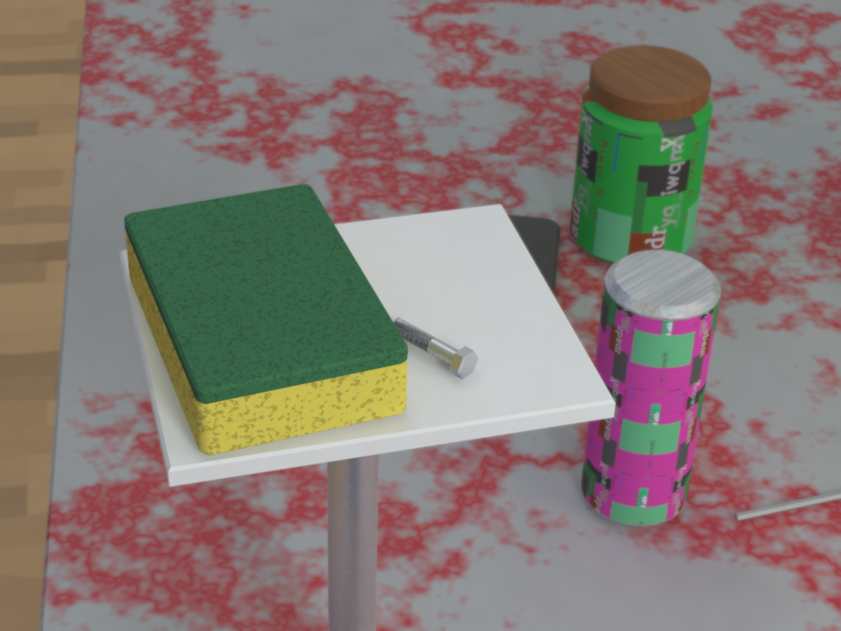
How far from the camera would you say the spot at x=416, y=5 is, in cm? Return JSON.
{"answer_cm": 127.9}
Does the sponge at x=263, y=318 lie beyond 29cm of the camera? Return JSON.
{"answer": true}
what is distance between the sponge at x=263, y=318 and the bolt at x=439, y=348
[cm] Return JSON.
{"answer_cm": 6.3}
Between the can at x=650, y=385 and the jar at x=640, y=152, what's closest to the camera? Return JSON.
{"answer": "can"}
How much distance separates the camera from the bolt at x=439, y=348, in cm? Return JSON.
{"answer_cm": 55.6}
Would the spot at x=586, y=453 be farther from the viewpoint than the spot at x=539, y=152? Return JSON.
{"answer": false}
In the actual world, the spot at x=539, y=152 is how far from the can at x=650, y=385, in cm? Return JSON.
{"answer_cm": 37.7}
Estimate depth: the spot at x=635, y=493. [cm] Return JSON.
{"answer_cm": 79.4}
